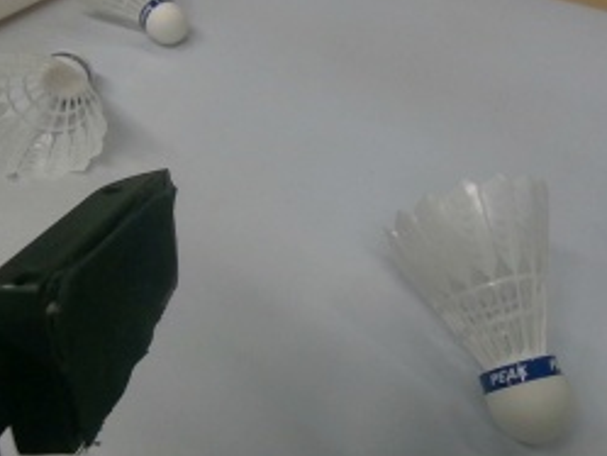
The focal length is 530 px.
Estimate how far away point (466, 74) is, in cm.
32.0
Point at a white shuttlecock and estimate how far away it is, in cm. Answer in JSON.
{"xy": [469, 237], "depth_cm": 17.4}
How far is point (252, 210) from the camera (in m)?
0.243
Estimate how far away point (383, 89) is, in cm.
30.9
